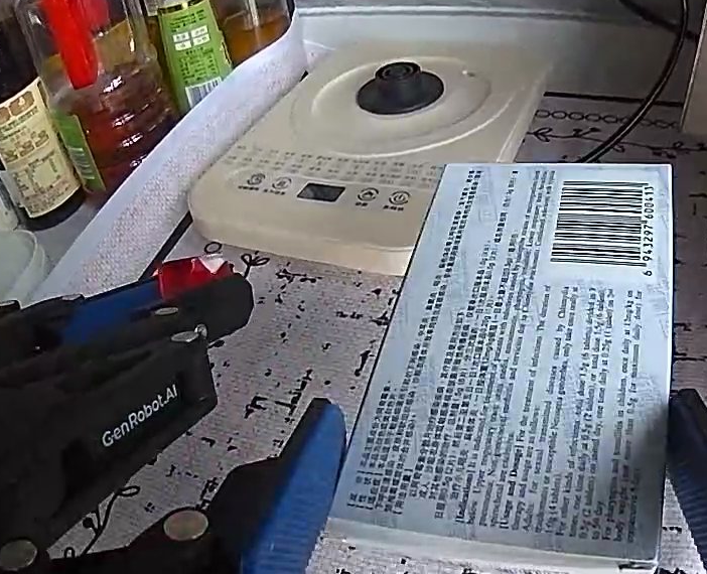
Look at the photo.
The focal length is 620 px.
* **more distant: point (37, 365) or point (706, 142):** Point (706, 142)
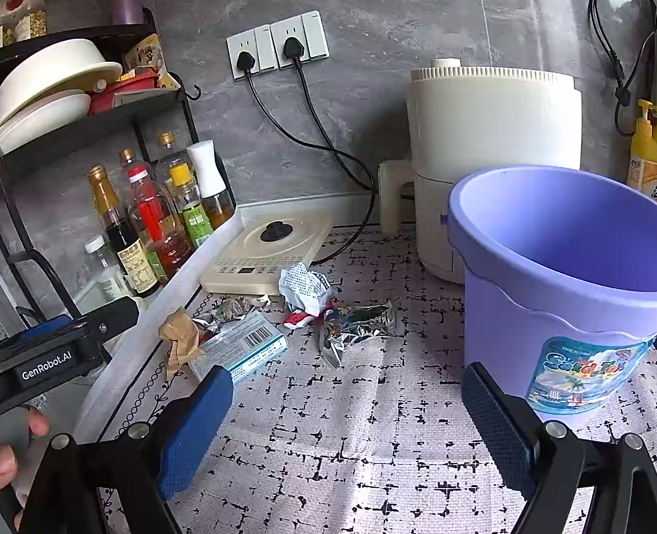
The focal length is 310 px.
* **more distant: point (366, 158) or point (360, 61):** Point (366, 158)
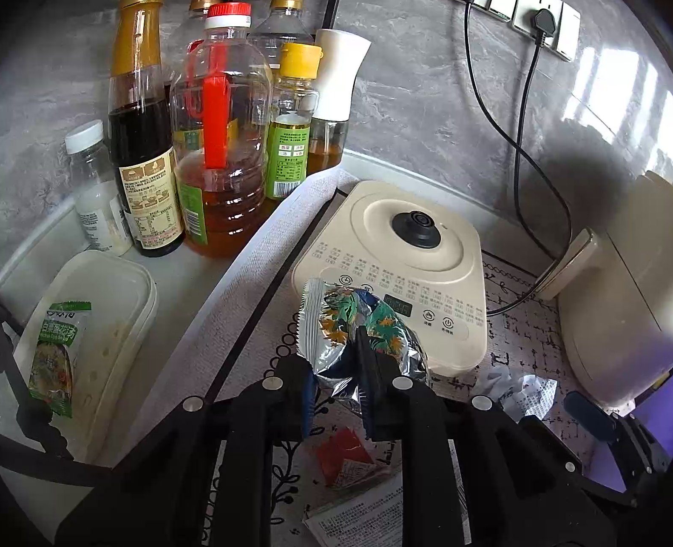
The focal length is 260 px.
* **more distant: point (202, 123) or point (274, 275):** Point (274, 275)
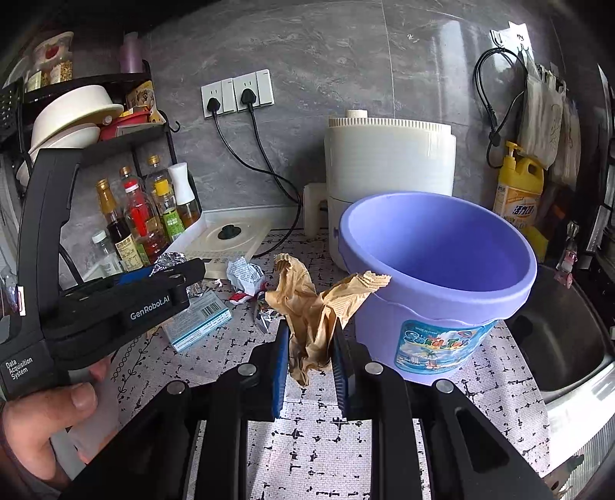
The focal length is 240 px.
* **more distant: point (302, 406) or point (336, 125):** Point (336, 125)
